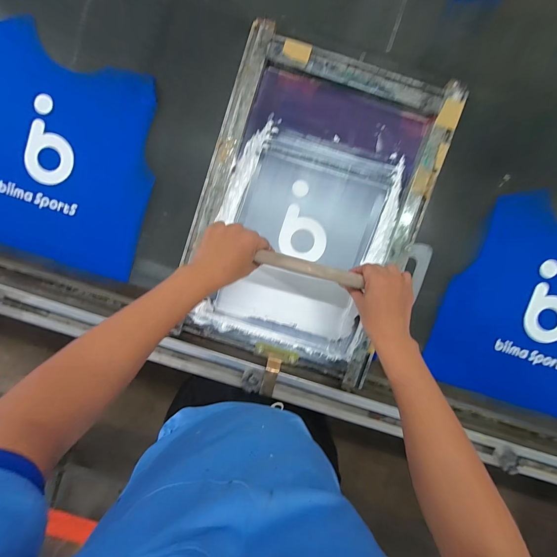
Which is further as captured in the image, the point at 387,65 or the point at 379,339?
the point at 387,65

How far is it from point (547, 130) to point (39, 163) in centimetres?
95.5

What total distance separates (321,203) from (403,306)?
247 millimetres

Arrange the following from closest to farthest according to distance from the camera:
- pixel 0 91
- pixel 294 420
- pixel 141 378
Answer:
pixel 294 420, pixel 0 91, pixel 141 378

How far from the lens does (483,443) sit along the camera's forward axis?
1.811 ft

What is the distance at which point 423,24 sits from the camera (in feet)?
1.749

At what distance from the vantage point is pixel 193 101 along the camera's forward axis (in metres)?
0.515

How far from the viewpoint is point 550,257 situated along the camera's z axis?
55.0cm

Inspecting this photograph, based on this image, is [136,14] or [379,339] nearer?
[379,339]

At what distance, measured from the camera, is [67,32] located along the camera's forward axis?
1.742ft

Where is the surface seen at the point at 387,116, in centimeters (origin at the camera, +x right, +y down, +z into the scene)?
(20.3, -30.1, 53.2)

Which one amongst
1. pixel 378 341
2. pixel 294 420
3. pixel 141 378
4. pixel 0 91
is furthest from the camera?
pixel 141 378

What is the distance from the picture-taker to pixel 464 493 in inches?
12.03

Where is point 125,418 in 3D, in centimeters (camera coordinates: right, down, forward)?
(-68.9, 63.1, 129.0)

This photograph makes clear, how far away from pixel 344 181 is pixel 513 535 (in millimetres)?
520

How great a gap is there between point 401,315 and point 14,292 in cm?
68.5

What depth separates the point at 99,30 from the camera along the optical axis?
0.526m

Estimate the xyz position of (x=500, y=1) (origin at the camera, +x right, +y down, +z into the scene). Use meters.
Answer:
(0.410, -0.511, 0.528)

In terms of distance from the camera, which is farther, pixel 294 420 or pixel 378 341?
pixel 294 420

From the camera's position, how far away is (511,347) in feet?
1.846

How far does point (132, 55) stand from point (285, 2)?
30.1 cm

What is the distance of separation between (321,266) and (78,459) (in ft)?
5.163

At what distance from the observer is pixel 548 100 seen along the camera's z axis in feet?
1.745
